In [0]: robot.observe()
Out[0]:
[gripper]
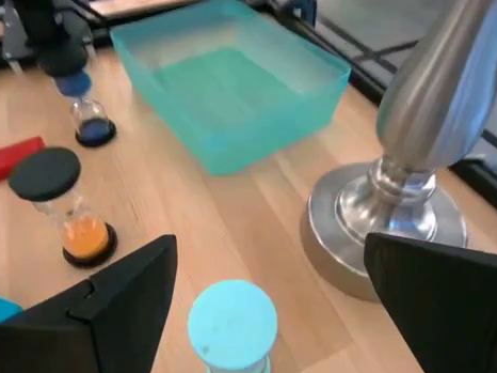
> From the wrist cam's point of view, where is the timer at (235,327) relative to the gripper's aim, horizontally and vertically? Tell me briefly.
Roughly 1.4cm left and 6.3cm down.
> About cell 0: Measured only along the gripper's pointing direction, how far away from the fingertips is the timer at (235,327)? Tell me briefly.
Looks like 3.6cm.
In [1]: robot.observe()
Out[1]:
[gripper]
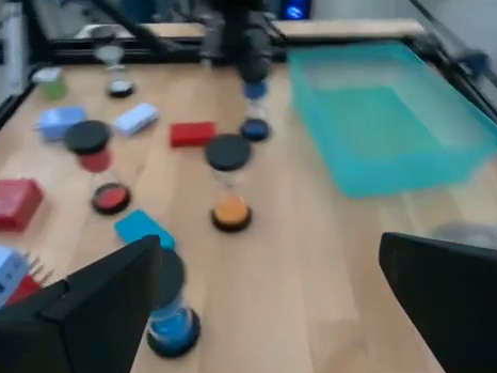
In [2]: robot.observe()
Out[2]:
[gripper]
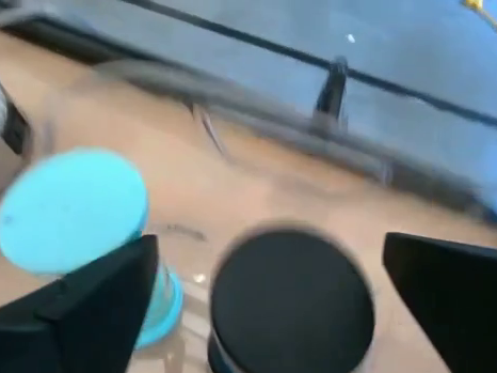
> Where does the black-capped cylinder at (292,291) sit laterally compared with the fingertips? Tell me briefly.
It comes to 0.3cm right.
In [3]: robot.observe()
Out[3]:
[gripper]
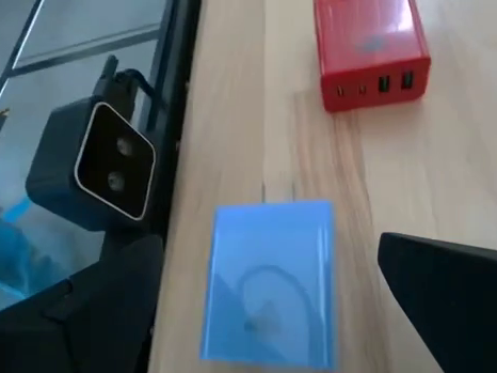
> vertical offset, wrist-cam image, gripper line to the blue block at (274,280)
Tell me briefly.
1.4cm down relative to the gripper axis.
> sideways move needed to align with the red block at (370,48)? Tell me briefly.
For the red block at (370,48): 4.5cm right.
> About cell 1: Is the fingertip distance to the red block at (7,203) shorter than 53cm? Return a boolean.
True
